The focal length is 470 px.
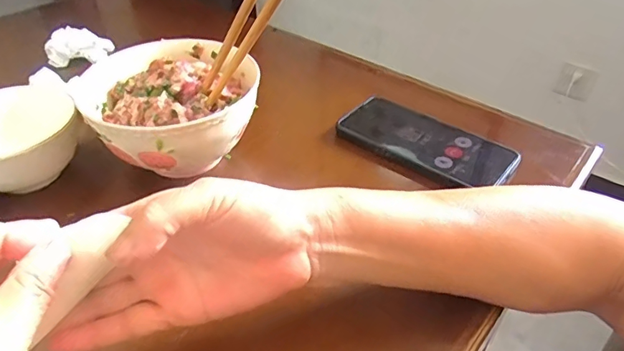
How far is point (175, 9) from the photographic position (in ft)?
5.963

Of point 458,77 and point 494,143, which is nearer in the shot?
point 494,143

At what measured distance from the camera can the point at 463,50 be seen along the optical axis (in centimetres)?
120.7

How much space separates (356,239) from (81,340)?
0.520 ft

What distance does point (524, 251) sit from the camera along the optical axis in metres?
0.293

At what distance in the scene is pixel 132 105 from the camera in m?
0.400

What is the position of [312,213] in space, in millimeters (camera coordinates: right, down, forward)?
(0, 22, 269)

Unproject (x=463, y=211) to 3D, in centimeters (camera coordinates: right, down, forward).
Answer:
(9.5, 2.2, 29.6)

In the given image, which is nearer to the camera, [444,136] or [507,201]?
[507,201]

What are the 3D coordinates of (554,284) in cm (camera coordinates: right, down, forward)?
(15.4, 6.9, 29.9)

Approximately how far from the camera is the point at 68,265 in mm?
232

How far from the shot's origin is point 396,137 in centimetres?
45.7

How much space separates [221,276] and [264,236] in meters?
0.038

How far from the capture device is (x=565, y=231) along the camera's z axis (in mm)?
302

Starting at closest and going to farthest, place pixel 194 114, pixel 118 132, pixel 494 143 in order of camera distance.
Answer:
pixel 118 132 < pixel 194 114 < pixel 494 143

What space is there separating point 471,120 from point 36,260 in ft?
1.288

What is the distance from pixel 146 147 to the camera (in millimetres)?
358

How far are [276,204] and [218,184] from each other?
0.034m

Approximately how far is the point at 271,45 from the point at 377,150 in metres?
0.300

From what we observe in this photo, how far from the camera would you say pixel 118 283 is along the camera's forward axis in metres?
0.261

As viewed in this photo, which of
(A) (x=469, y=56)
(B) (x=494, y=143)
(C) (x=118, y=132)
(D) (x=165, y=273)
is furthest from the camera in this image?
(A) (x=469, y=56)

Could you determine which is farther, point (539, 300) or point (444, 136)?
point (444, 136)

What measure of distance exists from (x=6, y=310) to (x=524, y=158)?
1.353 ft
